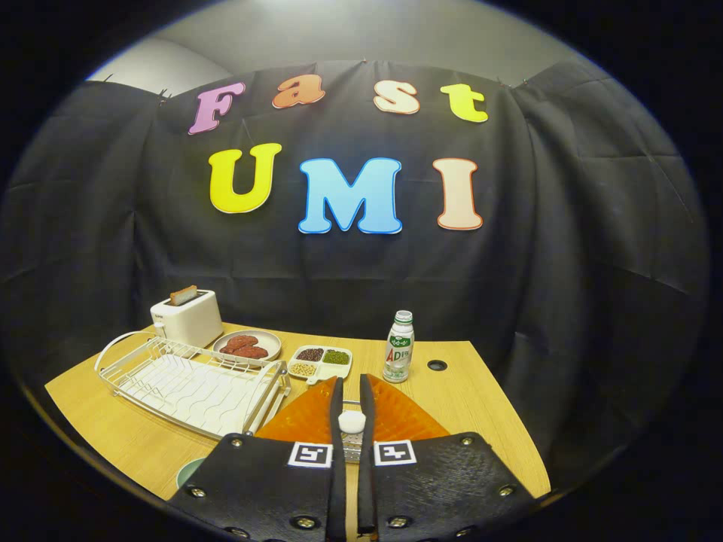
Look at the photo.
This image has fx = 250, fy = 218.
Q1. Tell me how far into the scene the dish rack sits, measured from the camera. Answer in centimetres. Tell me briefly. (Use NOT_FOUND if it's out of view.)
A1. 41.0 cm or so.

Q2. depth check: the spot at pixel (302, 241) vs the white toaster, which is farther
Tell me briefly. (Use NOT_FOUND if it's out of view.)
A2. The spot at pixel (302, 241), by depth.

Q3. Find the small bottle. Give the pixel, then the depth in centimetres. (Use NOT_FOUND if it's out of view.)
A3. (398, 346), 50.1 cm

